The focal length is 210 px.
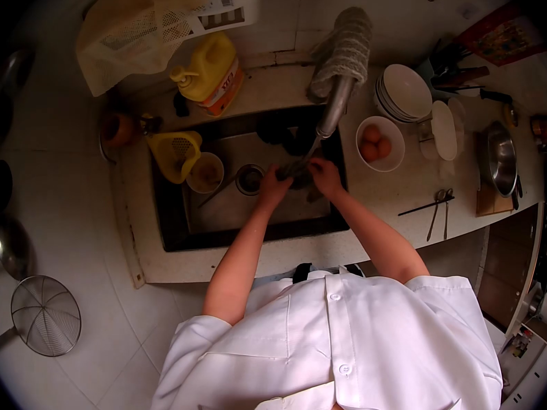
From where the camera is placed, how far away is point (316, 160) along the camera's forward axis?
494mm

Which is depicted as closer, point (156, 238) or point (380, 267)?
point (380, 267)

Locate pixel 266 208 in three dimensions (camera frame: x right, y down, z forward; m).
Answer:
(-0.014, 0.008, 0.450)

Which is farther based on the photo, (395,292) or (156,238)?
(156,238)

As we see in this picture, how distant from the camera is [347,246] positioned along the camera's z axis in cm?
54.9

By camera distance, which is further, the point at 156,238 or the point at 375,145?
the point at 156,238

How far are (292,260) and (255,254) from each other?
0.593 ft

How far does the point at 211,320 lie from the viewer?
256 millimetres

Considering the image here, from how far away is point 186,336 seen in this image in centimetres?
21.6

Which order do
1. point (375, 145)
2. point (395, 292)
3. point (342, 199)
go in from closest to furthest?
point (395, 292) → point (342, 199) → point (375, 145)

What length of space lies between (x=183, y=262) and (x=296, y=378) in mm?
508

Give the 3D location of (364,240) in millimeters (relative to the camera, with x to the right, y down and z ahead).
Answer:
(171, 67, 371)

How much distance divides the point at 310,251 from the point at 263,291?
0.615ft

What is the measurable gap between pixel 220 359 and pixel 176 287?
0.806m

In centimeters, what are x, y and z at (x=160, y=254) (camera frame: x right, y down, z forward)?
(-34.2, 14.7, 56.5)

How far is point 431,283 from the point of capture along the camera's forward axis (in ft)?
0.749

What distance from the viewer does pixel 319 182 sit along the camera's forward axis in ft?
1.518

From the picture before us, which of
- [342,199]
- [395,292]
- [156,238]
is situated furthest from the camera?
[156,238]

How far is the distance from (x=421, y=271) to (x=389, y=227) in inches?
4.02

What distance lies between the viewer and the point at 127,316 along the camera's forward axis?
46.1 centimetres

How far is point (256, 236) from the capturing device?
411 mm

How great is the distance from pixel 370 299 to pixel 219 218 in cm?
64.5

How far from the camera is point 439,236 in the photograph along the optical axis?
540 mm
